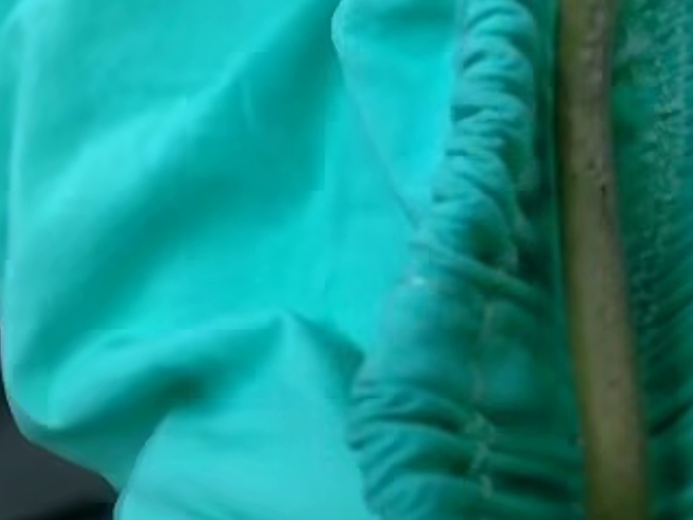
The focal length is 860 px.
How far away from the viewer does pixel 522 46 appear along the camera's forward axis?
0.279 feet

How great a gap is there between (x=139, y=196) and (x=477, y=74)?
72 millimetres

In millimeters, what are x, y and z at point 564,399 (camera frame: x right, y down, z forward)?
(21, 13, 79)

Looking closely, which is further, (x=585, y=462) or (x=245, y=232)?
(x=245, y=232)

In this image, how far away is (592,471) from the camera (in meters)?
0.076

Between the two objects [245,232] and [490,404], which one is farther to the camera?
[245,232]

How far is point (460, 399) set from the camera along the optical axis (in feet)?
0.243

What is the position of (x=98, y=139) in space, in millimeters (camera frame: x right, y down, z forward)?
(-40, -20, 148)

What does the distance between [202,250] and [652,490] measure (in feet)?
0.285

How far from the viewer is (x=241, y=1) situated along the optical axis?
14.8cm

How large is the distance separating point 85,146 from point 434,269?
8.9 cm

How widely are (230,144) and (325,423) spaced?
5.1 centimetres

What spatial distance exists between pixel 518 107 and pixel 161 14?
0.088 metres

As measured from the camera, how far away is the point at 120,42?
152mm

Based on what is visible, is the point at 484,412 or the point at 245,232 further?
the point at 245,232

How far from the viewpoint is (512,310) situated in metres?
0.080

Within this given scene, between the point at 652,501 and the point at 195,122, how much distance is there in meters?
0.094

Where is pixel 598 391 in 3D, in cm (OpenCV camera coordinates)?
(2.4, 1.2, 7.9)

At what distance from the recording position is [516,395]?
77mm

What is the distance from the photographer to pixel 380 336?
0.078 meters

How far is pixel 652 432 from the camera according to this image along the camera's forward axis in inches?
3.17
